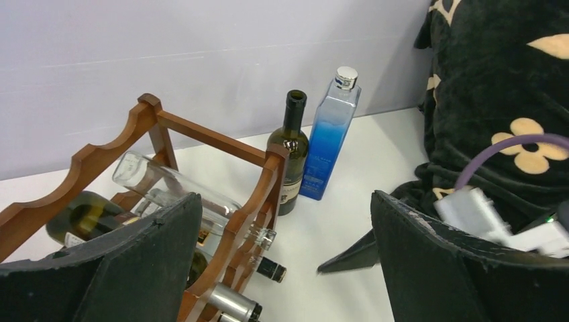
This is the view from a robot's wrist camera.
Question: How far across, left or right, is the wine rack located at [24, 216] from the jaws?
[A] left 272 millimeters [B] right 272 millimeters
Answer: [A]

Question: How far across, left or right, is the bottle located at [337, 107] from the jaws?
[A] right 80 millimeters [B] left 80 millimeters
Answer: [A]

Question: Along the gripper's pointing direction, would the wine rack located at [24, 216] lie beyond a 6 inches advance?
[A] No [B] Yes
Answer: [A]

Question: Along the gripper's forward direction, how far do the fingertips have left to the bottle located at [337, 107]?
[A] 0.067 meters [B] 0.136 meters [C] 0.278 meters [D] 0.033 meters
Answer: [C]

